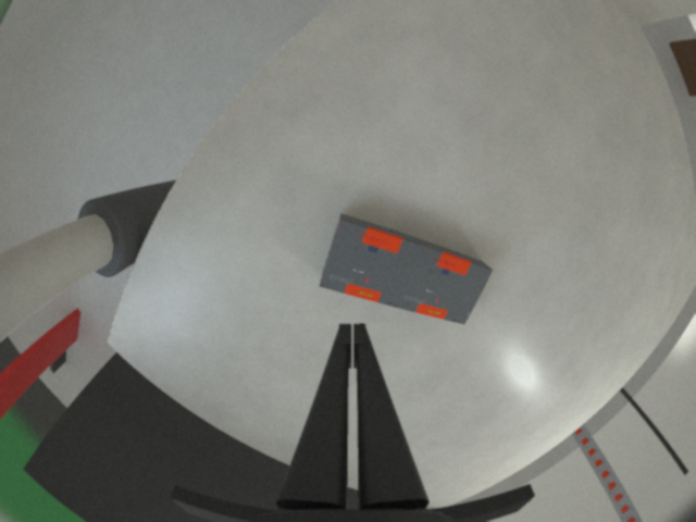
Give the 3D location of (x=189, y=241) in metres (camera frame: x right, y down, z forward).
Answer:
(-0.152, -0.018, 0.233)

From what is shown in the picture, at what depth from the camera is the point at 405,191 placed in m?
0.220

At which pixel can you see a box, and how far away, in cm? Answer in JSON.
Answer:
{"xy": [402, 271], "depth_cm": 21.9}

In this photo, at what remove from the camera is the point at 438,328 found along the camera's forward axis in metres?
0.269

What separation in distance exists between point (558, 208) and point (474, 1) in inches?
8.74

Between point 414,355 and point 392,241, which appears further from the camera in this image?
point 414,355

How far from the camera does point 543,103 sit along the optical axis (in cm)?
18.6

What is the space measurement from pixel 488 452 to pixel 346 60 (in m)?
0.619

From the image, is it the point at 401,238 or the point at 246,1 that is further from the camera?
the point at 246,1

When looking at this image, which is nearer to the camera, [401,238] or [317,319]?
[401,238]

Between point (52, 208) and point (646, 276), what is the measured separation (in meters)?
2.651

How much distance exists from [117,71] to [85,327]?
71.55 inches

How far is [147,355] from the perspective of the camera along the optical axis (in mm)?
286

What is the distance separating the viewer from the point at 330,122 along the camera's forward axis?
199 mm

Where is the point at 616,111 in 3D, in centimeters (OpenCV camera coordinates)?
(31.8, -17.7, 17.7)

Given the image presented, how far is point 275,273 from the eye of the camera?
9.64 inches

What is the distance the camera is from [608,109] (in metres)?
0.178

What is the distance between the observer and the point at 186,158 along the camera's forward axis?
103.3 cm
